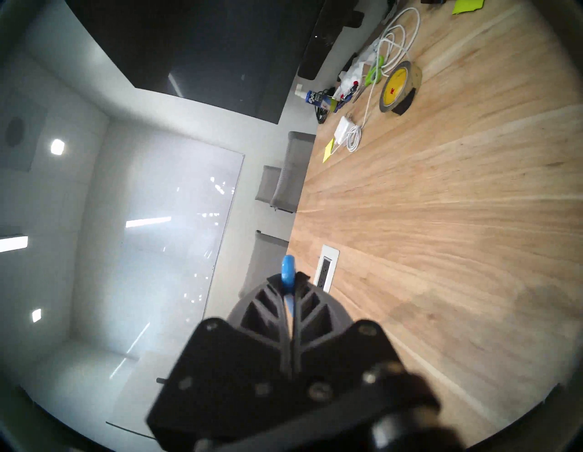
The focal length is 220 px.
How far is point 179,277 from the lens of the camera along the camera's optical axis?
2.682 metres

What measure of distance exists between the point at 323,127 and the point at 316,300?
1079mm

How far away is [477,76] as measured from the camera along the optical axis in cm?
23.8

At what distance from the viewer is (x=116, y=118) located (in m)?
2.520

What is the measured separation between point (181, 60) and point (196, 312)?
272.1 centimetres

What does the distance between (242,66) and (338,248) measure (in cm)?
88.0

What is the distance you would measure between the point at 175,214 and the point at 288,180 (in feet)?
6.673

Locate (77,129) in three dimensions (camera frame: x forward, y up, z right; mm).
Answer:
(1934, 984, -2291)

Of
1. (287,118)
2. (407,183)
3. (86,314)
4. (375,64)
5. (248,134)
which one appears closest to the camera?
(407,183)

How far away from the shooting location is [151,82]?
116.6 cm

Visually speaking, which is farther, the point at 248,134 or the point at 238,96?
the point at 248,134

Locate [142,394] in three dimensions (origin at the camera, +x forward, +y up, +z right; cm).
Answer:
(176.8, -170.8, -144.2)

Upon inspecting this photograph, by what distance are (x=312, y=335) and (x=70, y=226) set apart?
3.392m

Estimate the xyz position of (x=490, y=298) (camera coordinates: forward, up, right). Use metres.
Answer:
(0.180, -0.076, 0.195)

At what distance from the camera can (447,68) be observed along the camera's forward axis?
0.301 m

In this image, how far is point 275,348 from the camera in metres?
0.071

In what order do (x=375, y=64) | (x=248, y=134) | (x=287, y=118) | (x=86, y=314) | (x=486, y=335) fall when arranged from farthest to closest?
(x=86, y=314), (x=248, y=134), (x=287, y=118), (x=375, y=64), (x=486, y=335)

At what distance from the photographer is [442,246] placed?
258 mm

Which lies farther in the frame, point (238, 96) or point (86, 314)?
point (86, 314)

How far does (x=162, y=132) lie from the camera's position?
266.1 centimetres

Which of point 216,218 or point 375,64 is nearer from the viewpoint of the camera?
point 375,64

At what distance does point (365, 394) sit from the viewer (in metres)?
0.047

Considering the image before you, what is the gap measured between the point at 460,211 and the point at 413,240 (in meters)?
0.083
